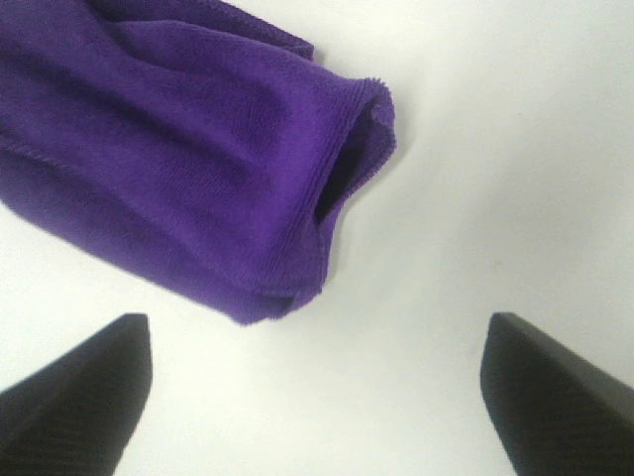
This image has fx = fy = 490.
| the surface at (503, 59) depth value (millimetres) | 185 |
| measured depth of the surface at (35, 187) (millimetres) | 186 |
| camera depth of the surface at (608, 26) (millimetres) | 181 |
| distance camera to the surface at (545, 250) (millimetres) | 190 |
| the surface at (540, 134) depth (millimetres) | 186 |
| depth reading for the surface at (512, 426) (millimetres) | 107 |
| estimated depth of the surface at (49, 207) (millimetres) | 187 |
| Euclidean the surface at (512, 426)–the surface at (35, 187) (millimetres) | 176 |
